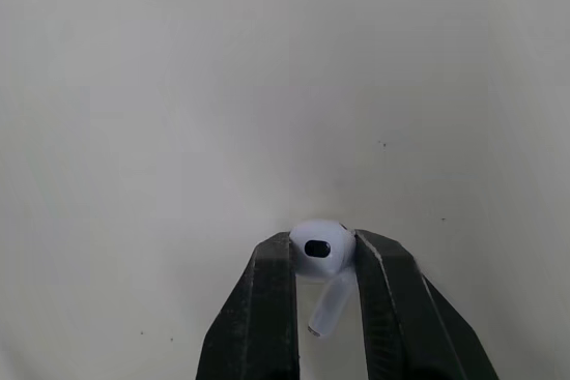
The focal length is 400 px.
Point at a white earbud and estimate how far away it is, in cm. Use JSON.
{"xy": [324, 243], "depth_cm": 9.7}
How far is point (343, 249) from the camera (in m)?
0.096
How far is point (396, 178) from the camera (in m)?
0.106
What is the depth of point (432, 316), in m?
0.066
